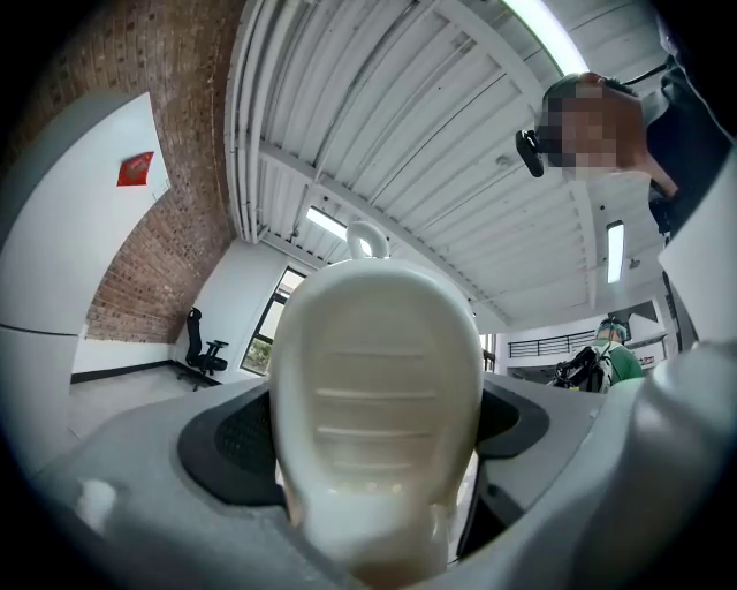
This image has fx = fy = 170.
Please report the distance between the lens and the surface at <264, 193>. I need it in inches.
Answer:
85.6 in
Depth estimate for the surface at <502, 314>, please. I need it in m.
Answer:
3.342 m
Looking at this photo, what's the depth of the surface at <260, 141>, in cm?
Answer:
141.4 cm
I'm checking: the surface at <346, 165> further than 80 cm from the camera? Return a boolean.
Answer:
True
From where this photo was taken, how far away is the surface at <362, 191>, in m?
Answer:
1.879 m
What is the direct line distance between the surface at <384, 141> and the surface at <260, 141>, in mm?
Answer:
1391 mm
